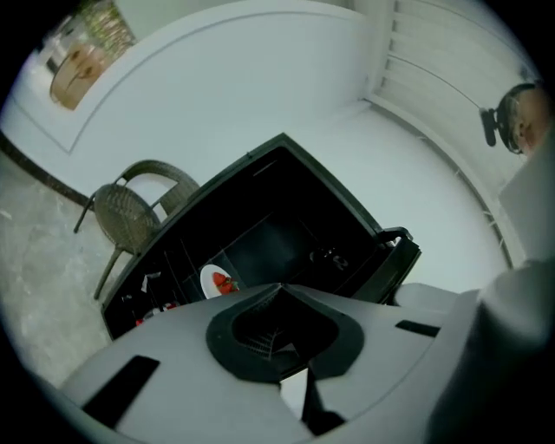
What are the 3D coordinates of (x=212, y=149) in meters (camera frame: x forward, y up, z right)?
(0.768, 0.489, -0.453)

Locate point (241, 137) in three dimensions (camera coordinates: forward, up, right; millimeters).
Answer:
(834, 609, -270)

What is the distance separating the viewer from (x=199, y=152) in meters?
0.726

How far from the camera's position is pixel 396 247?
0.178 metres

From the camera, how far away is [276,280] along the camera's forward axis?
0.498 m

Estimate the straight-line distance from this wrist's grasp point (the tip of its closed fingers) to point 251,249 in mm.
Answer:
446

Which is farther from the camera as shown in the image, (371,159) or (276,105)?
(371,159)

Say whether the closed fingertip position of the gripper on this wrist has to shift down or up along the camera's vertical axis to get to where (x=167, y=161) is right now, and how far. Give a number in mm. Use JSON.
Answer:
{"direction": "up", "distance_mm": 421}

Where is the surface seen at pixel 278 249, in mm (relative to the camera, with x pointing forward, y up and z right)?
(530, -115, 0)

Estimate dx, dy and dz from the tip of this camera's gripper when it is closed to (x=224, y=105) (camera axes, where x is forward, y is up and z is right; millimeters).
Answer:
(484, 747, -334)

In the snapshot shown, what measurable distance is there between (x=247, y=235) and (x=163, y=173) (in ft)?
2.192

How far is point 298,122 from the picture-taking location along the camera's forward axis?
3.312 feet

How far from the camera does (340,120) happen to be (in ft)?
3.517

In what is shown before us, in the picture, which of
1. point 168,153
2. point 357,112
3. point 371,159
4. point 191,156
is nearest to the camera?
point 168,153

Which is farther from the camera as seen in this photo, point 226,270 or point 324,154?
point 324,154

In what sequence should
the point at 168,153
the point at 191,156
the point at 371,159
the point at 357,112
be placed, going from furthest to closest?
1. the point at 357,112
2. the point at 371,159
3. the point at 191,156
4. the point at 168,153

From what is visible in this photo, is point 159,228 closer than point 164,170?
Yes

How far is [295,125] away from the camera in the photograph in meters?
1.017

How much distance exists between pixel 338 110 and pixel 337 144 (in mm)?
605

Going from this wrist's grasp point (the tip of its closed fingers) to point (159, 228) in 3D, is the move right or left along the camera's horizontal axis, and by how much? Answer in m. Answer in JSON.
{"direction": "left", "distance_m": 0.314}

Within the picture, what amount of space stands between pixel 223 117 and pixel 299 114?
0.662 m

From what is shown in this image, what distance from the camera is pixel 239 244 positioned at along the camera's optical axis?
539mm

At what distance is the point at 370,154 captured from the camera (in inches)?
36.30

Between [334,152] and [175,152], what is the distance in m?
1.149

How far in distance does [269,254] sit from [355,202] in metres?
0.385

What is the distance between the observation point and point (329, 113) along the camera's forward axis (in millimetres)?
1115

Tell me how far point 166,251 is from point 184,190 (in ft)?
1.860
